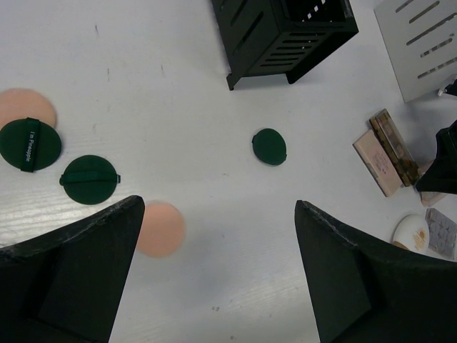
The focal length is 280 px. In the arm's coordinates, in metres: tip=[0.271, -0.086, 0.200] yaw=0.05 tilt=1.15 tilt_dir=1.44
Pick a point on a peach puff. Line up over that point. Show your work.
Peach puff: pixel (158, 229)
Going straight down, the gripper lands at: (163, 222)
Gap right in the picture ≈ -0.004 m
Gap up in the picture ≈ -0.007 m
Picture right, in the arm's axes = (cos(yaw), sin(yaw)) = (cos(0.05), sin(0.05)) = (0.999, 0.050)
Picture up, in the arm's axes = (-sin(yaw), cos(yaw)) = (-0.050, 0.999)
Move = gap right * picture right + gap up * picture up = -0.004 * (0.999, 0.050) + (-0.007) * (-0.050, 0.999) = (-0.004, -0.007) m
New position = tip + move = (0.271, -0.086) + (-0.004, -0.007) = (0.267, -0.093) m
Distance to move = sqrt((-0.004)^2 + (-0.007)^2) = 0.008 m
Lined up to begin with (within 0.02 m)? 0.008 < 0.02, so yes
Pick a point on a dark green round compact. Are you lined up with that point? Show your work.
Dark green round compact: pixel (269, 146)
Going straight down, the gripper lands at: (163, 222)
Gap right in the picture ≈ 0.136 m
Gap up in the picture ≈ 0.106 m
Picture right, in the arm's axes = (cos(yaw), sin(yaw)) = (cos(0.05), sin(0.05)) = (0.999, 0.050)
Picture up, in the arm's axes = (-sin(yaw), cos(yaw)) = (-0.050, 0.999)
Move = gap right * picture right + gap up * picture up = 0.136 * (0.999, 0.050) + 0.106 * (-0.050, 0.999) = (0.131, 0.113) m
New position = tip + move = (0.271, -0.086) + (0.131, 0.113) = (0.402, 0.027) m
Distance to move = sqrt(0.131^2 + 0.113^2) = 0.173 m
Lined up (within 0.02 m)? 0.173 >= 0.02, so no
